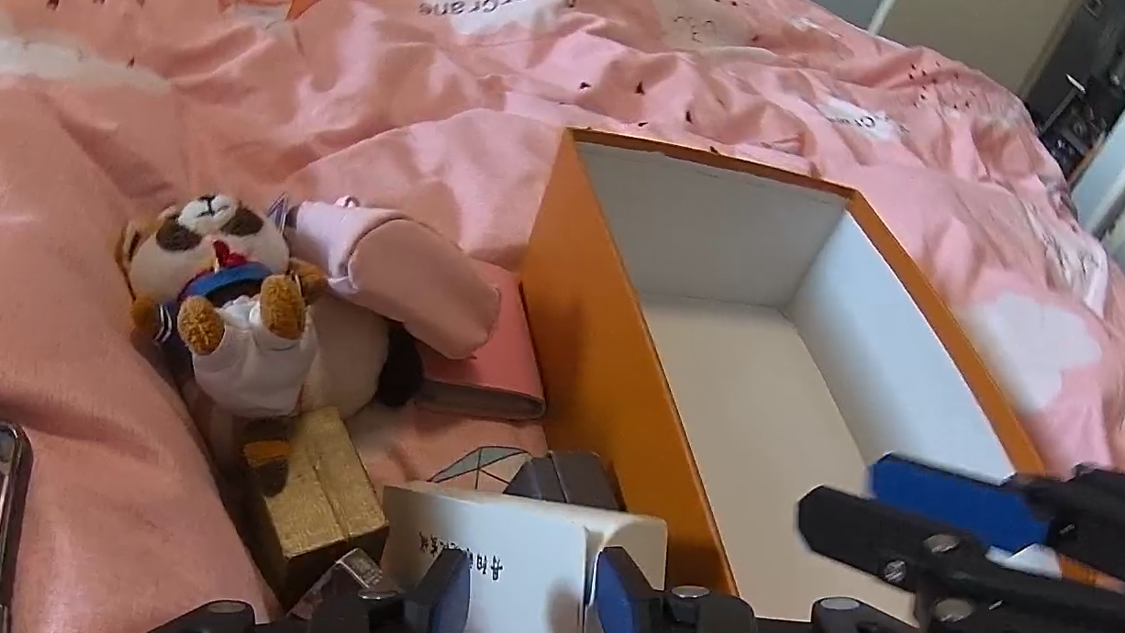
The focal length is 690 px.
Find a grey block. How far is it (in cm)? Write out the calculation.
Pixel: (568, 478)
Edges: (518, 469), (616, 484)
Size in pixels = sqrt((616 - 518)**2 + (484 - 469)**2) = 99 px
Physical size ~ 3.8 cm
Depth = focal length * physical size / size in pixels = 690 * 3.8 / 99 = 26.5 cm
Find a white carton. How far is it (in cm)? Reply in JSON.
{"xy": [513, 551], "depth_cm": 20.6}
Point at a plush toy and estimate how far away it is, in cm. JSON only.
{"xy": [238, 304], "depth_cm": 22.5}
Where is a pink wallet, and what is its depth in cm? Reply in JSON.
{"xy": [495, 377], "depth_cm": 35.0}
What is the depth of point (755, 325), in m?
0.476
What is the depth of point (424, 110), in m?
0.496
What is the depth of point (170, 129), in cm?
34.5
